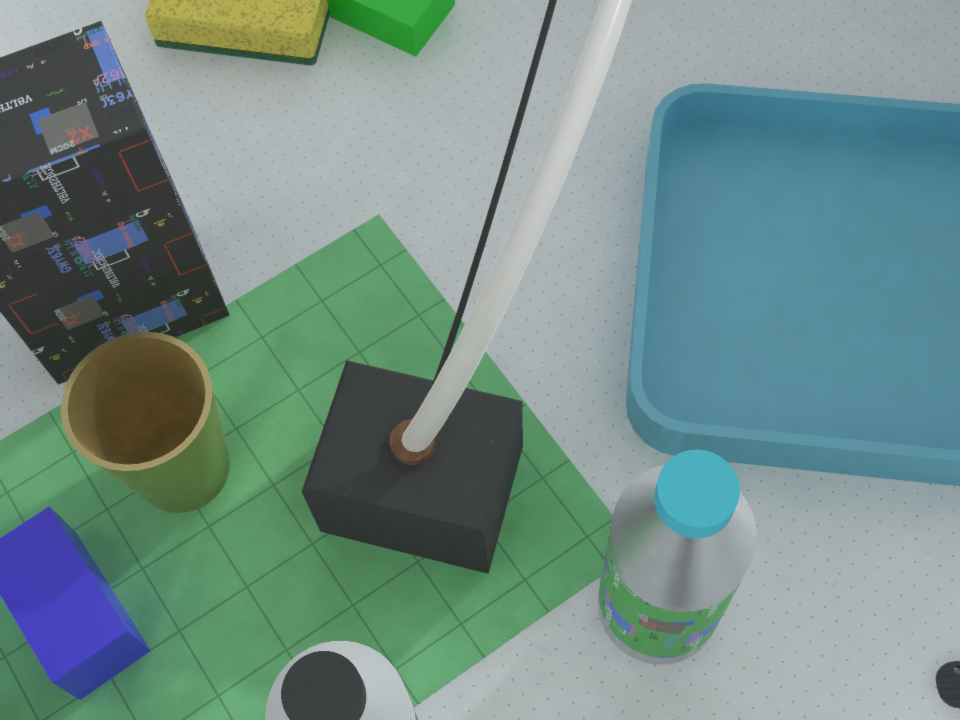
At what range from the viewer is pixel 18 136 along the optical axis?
21.44 inches

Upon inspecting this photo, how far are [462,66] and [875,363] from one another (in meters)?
0.291

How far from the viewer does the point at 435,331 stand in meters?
0.691

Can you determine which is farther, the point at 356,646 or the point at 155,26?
the point at 155,26

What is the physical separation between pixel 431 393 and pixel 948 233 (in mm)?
319

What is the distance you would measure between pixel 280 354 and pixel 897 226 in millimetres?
338

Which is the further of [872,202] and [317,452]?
[872,202]

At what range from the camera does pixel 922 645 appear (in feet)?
2.015

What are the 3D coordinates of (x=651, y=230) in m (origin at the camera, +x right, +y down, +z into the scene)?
(0.089, -0.067, 0.678)

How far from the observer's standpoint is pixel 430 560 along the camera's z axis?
0.638 metres

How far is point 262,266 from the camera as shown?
713mm

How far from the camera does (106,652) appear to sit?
591 mm

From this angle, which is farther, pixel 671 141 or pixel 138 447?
pixel 671 141

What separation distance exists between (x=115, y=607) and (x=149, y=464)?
79mm

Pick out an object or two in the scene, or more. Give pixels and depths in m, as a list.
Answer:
- cup (149, 419): 0.652 m
- bottle (675, 557): 0.495 m

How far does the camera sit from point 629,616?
560mm

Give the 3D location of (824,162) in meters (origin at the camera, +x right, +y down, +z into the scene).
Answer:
(0.191, -0.110, 0.726)

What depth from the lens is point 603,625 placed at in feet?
2.031
